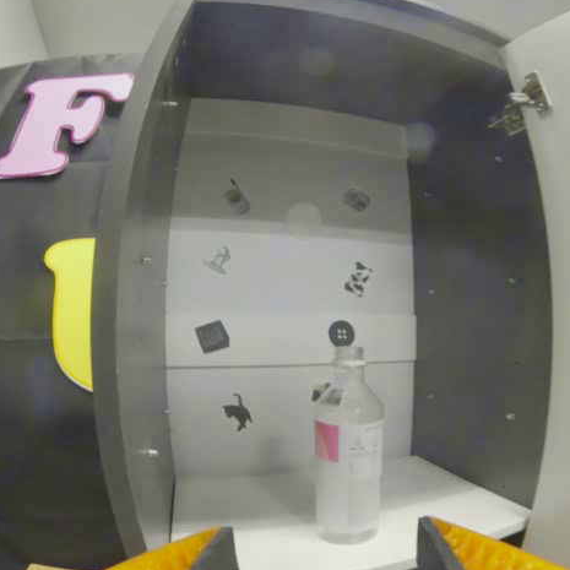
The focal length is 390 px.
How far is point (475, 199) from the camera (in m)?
0.13
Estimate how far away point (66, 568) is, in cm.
18.2
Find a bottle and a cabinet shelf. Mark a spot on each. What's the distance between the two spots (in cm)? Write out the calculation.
Bottle: at (348, 457), depth ≈ 9.6 cm
Cabinet shelf: at (280, 536), depth ≈ 10.6 cm
Gap across the image ≈ 4.0 cm
Depth gap = 10.6 - 9.6 = 1.0 cm
Total distance = √(gap across the image² + depth gap²) = √(4.0² + 1.0²) = 4.1 cm
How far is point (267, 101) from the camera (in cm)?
15.3
